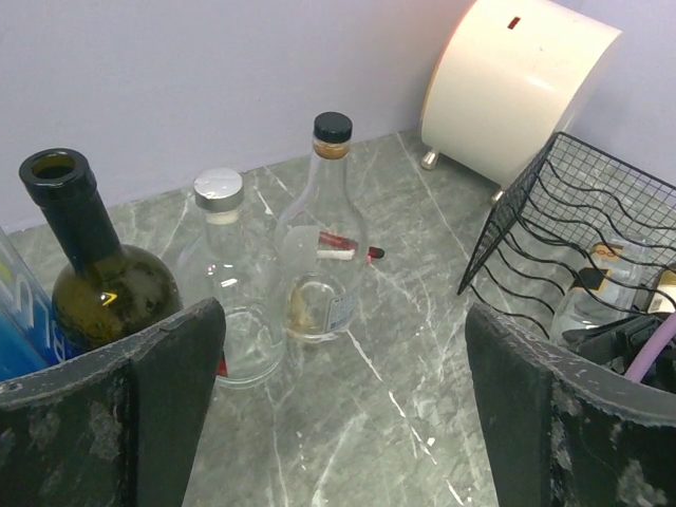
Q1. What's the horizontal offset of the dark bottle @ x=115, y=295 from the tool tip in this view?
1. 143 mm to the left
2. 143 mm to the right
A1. 1

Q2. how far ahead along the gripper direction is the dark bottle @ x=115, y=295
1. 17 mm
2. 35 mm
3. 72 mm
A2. 3

